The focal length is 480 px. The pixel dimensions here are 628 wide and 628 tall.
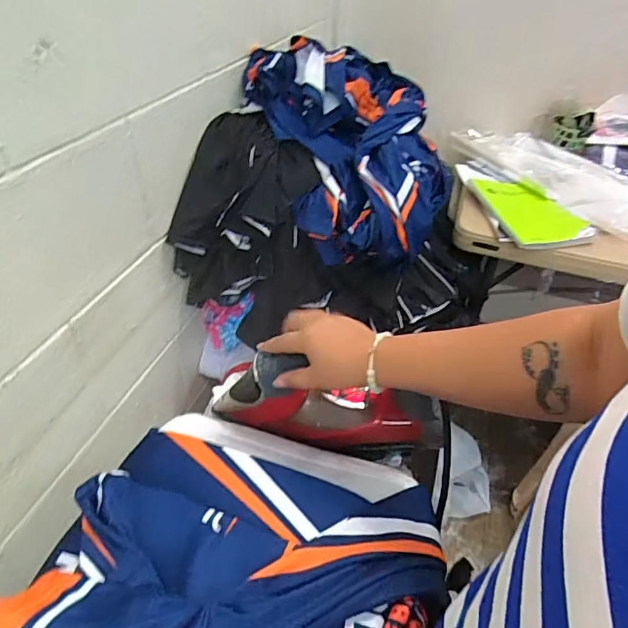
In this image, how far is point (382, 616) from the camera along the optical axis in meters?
0.435

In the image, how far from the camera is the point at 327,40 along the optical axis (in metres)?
1.369

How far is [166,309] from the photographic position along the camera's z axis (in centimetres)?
87.1

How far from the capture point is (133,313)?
0.787 metres

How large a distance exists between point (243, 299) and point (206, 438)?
1.396 feet

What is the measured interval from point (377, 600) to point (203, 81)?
0.785m

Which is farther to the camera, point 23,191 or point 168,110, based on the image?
point 168,110

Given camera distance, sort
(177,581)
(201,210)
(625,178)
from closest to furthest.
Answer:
(177,581) → (201,210) → (625,178)

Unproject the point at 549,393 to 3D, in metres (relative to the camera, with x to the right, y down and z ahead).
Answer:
(0.186, 0.062, 0.376)

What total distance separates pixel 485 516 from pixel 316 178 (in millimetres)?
997

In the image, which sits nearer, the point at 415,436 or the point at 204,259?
the point at 415,436

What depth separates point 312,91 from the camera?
32.25 inches

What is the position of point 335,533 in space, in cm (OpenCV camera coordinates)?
(2.2, 21.4, 48.4)

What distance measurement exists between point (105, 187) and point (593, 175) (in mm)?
1103

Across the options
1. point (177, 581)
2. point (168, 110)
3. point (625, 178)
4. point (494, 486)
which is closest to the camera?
point (177, 581)

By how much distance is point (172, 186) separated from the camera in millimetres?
774

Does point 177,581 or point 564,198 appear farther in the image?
point 564,198

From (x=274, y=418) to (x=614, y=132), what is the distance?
1.165m

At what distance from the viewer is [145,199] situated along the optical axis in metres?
0.734

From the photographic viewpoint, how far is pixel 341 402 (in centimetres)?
58.9

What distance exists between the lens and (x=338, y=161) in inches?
32.22

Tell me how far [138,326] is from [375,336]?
1.543 feet

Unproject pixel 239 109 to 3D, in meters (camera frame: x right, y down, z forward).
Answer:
(-0.143, -0.392, 0.905)
